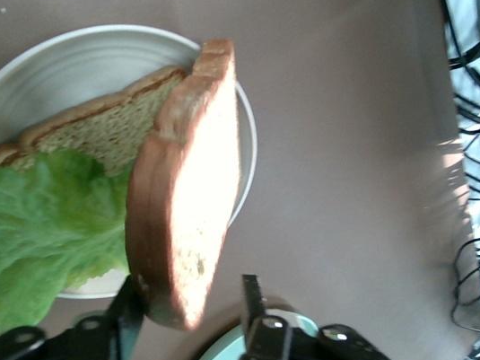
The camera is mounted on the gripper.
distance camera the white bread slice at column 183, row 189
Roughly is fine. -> 121mm
